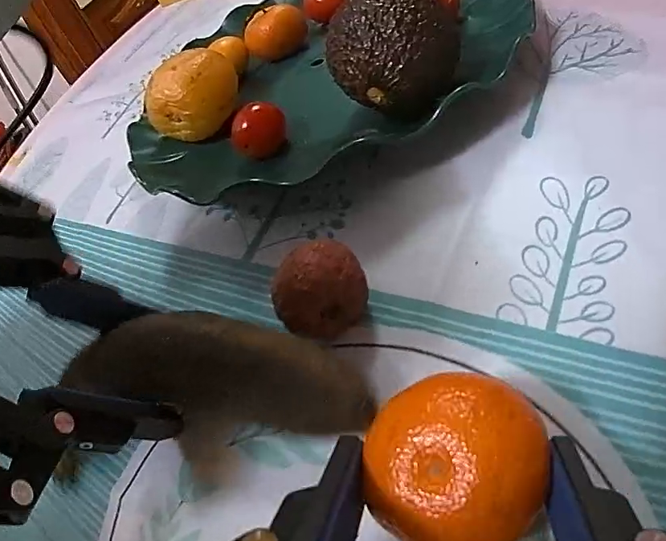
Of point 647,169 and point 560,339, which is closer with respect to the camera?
point 560,339

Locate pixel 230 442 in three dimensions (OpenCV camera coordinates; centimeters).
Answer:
(-3.8, 5.8, 16.2)

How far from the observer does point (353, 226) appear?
0.195 meters

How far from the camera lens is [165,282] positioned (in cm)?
22.2

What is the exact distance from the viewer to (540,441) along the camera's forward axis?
0.316 ft

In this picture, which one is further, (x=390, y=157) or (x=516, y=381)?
(x=390, y=157)

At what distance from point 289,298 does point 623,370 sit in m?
0.105

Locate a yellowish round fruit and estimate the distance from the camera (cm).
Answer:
(189, 95), 23.8 cm

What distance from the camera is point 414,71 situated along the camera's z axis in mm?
177

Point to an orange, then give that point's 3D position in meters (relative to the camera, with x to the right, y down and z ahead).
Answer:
(457,465), at (0.025, 0.040, 0.093)

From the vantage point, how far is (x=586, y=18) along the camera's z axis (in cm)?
23.0

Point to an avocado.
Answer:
[393, 45]

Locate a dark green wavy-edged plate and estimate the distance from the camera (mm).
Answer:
(501, 33), 214 mm

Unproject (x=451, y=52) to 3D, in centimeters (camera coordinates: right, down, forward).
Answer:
(4.3, -8.9, 18.1)

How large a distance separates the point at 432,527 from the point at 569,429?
0.183ft

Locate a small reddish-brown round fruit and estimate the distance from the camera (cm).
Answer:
[318, 288], 15.2 cm

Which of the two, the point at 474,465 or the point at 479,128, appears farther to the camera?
the point at 479,128

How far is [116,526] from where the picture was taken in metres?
0.162

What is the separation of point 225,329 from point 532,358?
0.316ft

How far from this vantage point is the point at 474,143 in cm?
19.8

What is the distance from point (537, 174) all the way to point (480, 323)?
0.225ft

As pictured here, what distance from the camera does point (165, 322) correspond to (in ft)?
0.524
